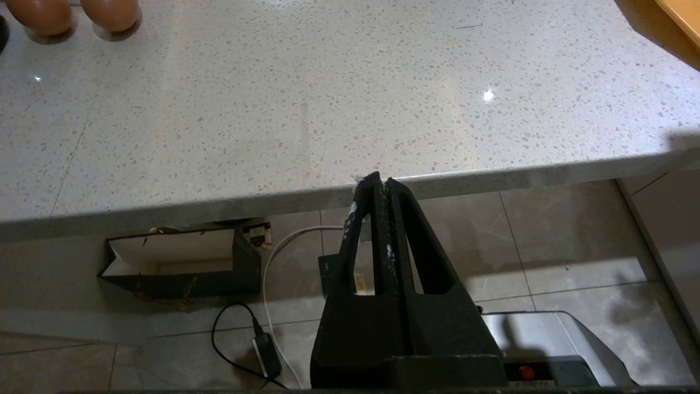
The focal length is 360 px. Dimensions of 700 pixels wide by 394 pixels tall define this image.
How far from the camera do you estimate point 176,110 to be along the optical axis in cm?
30.2

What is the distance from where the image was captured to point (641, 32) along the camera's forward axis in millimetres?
336

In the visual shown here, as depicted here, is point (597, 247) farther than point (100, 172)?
Yes

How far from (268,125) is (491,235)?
104.2cm

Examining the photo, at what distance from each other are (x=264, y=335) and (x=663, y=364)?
112.8cm

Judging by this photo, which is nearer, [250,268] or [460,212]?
[250,268]

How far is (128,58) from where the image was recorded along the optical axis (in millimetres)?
327

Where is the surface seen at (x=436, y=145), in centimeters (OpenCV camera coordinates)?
(6.9, -4.5, 28.5)

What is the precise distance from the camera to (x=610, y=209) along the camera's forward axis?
3.925 ft

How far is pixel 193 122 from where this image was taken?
0.297 m

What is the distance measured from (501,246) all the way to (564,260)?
0.196 m

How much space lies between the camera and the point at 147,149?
28.8 centimetres

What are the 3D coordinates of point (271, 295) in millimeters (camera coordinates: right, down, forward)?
(-242, 287, 1109)

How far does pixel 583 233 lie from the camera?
1.167 m

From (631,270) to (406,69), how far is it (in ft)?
3.928

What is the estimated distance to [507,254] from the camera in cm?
114.7

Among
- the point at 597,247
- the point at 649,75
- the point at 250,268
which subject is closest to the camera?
the point at 649,75

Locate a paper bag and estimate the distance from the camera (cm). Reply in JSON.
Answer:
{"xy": [180, 262], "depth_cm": 97.9}
